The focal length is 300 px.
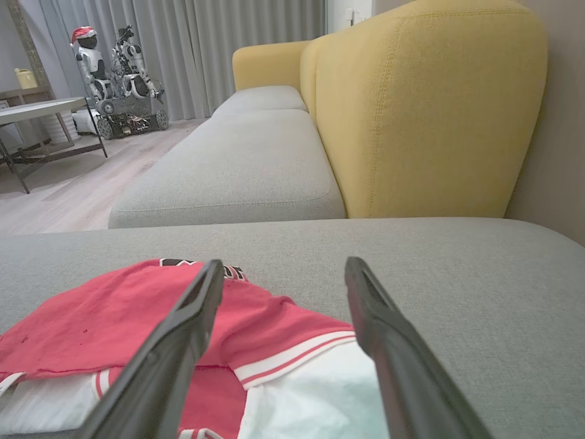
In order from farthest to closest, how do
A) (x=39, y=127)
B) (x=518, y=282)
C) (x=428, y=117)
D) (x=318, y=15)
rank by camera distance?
(x=318, y=15), (x=39, y=127), (x=428, y=117), (x=518, y=282)

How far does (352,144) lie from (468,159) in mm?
220

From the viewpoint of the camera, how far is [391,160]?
57.1 cm

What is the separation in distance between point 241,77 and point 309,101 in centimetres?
123.3

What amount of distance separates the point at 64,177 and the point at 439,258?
245.9 centimetres

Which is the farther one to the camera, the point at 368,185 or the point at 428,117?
the point at 368,185

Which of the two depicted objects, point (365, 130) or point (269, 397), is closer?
point (269, 397)

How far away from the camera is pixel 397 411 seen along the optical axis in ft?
0.203

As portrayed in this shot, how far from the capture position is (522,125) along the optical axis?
0.536 m

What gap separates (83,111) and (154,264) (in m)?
3.661

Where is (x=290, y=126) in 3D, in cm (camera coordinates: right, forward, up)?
(-0.7, 118.5, 35.5)

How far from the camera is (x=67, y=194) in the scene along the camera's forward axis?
1.732 m

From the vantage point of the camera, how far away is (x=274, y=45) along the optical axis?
2.709 metres

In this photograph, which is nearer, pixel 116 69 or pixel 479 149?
pixel 479 149

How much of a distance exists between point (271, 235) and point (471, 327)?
274mm

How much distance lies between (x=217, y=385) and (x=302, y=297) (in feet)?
0.411

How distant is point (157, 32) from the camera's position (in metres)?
3.307

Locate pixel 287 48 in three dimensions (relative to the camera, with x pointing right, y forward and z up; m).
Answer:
(-0.047, 2.645, 1.442)

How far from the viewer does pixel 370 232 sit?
45.0 centimetres

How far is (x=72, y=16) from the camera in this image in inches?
126.52

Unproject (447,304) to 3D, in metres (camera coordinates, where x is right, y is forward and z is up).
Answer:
(0.159, 0.306, -0.087)

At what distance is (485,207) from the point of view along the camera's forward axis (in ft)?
2.002

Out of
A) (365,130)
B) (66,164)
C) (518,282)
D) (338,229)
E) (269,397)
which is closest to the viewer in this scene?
(269,397)
